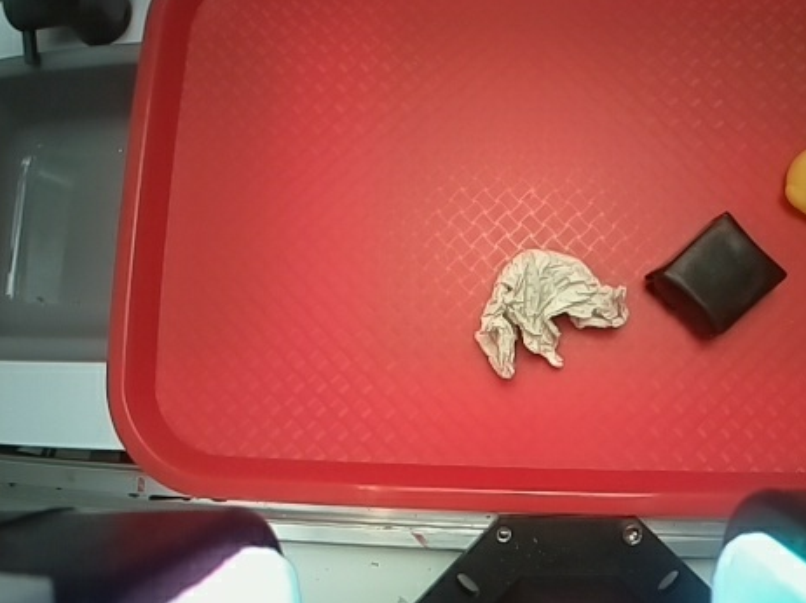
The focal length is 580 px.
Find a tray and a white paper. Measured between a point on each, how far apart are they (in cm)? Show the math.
Tray: at (307, 455), depth ~ 31.7 cm
White paper: at (541, 307), depth ~ 31.2 cm
Gap in the image plane ~ 15.2 cm
Depth gap = 31.7 - 31.2 = 0.5 cm
Straight-line distance = sqrt(gap in the image plane**2 + depth gap**2) = sqrt(15.2**2 + 0.5**2) = 15.2 cm
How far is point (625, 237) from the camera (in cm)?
32.2
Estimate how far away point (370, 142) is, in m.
0.333
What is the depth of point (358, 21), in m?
0.341
